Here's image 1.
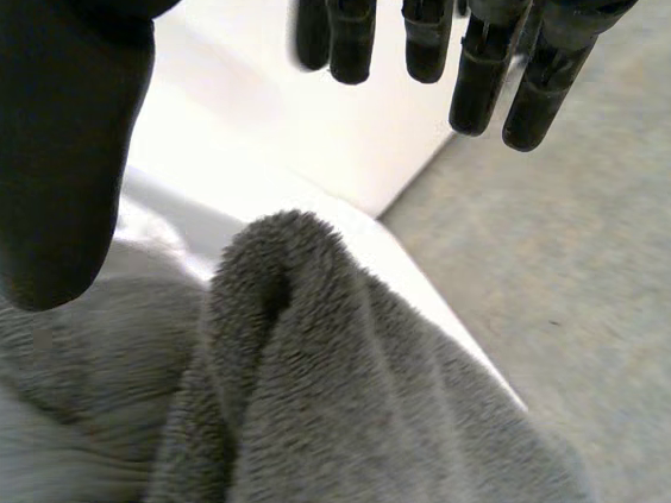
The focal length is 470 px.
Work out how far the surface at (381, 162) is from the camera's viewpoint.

Along the camera's viewing axis, the surface at (381, 162) is 79.5cm out.

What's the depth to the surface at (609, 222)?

The distance between the camera and the surface at (609, 222) comes out to 61.1cm.

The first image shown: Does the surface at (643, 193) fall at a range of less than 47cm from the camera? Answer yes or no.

no

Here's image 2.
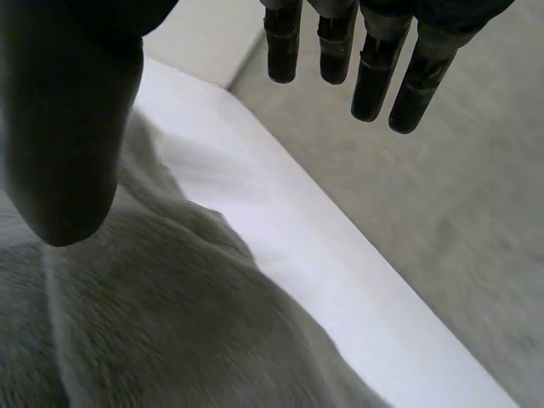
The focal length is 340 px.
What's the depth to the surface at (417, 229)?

The picture puts the surface at (417, 229) at a depth of 57.6cm.

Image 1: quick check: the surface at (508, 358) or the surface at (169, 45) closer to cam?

Weighing the surface at (508, 358) against the surface at (169, 45) for camera distance, the nearer is the surface at (169, 45).

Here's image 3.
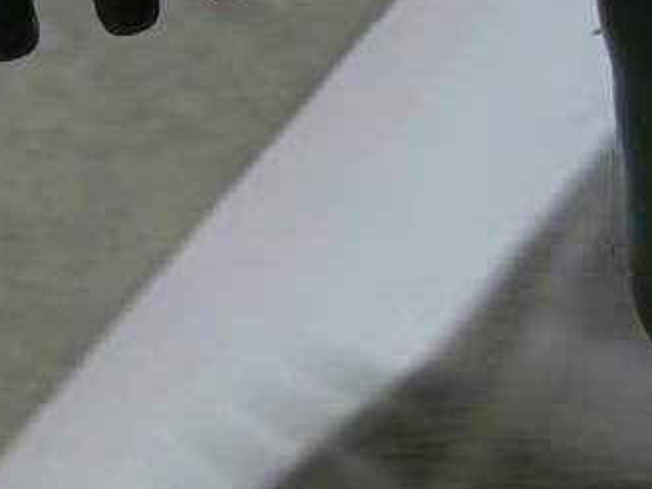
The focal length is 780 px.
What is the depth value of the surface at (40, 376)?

The scene depth at the surface at (40, 376) is 53.3cm.

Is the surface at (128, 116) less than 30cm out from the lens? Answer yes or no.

no

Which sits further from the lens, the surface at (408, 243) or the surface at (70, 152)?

Looking at the surface at (70, 152) and the surface at (408, 243), the one further back is the surface at (70, 152).

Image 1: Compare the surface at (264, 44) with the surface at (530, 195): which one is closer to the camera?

Of the surface at (264, 44) and the surface at (530, 195), the lower depth value goes to the surface at (264, 44).

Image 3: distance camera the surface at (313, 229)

The distance between the lens and the surface at (313, 229) is 44.9cm.

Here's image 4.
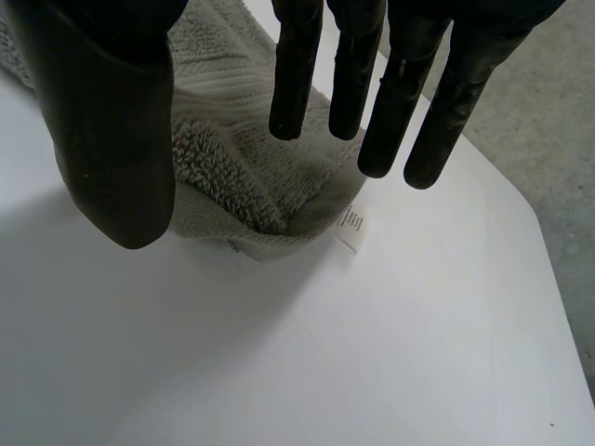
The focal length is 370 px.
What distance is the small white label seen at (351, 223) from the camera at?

From where the picture was taken, the small white label seen at (351, 223) is about 21.9cm away.

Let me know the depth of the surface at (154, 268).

By my estimate, the surface at (154, 268) is 12.8cm from the camera.

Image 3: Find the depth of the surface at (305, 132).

The surface at (305, 132) sits 57.4cm from the camera.

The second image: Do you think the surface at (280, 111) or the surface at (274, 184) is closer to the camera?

In the comparison between the surface at (280, 111) and the surface at (274, 184), the closer to the camera is the surface at (274, 184).

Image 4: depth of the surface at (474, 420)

The distance from the camera to the surface at (474, 420) is 19.1cm.

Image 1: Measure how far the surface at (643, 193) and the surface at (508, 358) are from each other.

Taking depth into account, the surface at (643, 193) and the surface at (508, 358) are 27.5cm apart.

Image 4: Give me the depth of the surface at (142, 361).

The picture puts the surface at (142, 361) at a depth of 11.0cm.

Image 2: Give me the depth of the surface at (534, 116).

The range from the camera to the surface at (534, 116) is 48.5cm.

